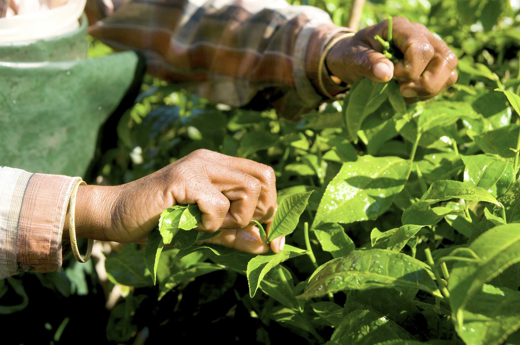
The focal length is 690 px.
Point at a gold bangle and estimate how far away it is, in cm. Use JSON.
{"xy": [73, 225], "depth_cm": 60.4}
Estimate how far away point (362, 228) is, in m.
0.691
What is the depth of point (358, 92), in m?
0.678
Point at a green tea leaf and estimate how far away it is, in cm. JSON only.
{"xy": [370, 274], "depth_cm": 49.1}
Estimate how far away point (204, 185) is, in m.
0.577
